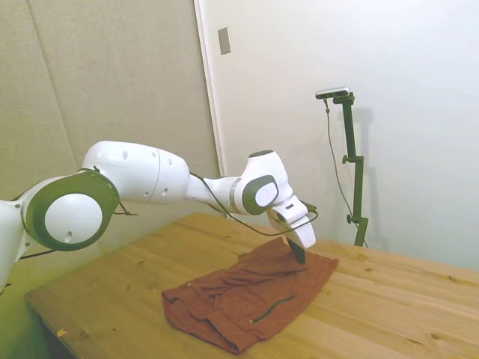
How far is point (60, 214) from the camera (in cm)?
38.2
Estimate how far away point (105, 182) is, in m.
0.447
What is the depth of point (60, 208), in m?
0.382
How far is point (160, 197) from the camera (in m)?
0.532
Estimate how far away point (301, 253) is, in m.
0.826
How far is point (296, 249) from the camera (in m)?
0.814
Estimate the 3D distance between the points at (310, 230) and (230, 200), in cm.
21.0
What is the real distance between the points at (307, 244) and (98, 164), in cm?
50.2
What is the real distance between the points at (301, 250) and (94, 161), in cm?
58.0
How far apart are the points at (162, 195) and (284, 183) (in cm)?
33.0
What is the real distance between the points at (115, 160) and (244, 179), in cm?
30.2
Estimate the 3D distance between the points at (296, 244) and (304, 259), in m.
0.070
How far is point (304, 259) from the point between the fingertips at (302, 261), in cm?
1.3
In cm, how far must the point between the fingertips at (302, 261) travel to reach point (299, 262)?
1.5
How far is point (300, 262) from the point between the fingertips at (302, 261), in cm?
1.7
